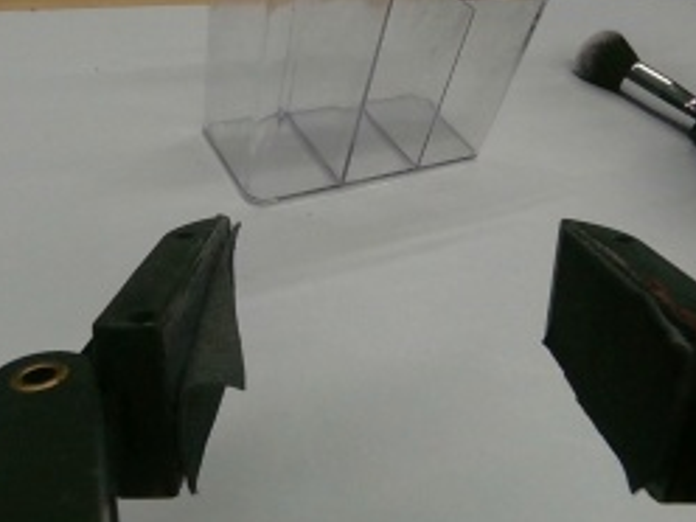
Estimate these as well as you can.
Hey, which is nearer the camera, the spot at (x=599, y=209) or the makeup brush at (x=691, y=116)? Tell me briefly.
That would be the spot at (x=599, y=209).
Hey, which is nearer the camera, the spot at (x=498, y=284) or the spot at (x=472, y=439)? Tell me briefly.
That would be the spot at (x=472, y=439).
Hey, which is nearer the camera, the spot at (x=514, y=514) or the spot at (x=197, y=181)? Tell me briefly.
That would be the spot at (x=514, y=514).
I'd like the distance from the camera to the spot at (x=517, y=514). Tell me briefly.
Close to 18.0 cm.
